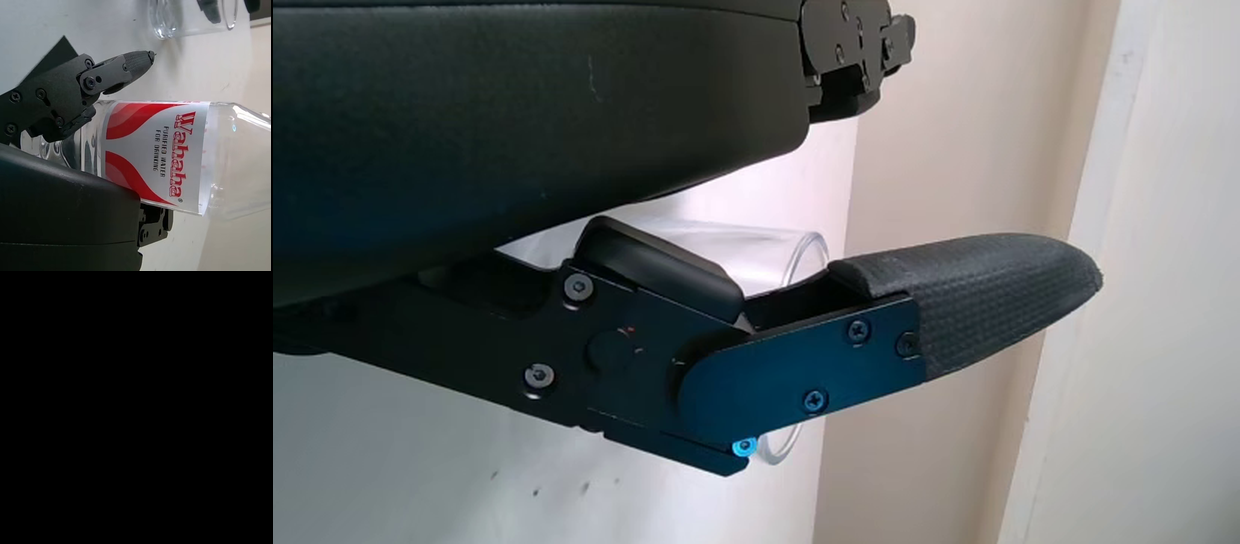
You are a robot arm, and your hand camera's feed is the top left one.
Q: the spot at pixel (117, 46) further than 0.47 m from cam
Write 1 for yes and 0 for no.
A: 0
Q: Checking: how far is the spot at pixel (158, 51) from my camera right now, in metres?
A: 0.288 m
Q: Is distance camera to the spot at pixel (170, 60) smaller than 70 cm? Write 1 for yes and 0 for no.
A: 1
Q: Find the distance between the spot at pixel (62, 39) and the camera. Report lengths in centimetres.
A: 17.3 cm
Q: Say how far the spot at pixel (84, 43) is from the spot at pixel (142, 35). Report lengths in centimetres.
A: 9.0 cm
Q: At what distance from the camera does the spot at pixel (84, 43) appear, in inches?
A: 7.6 in
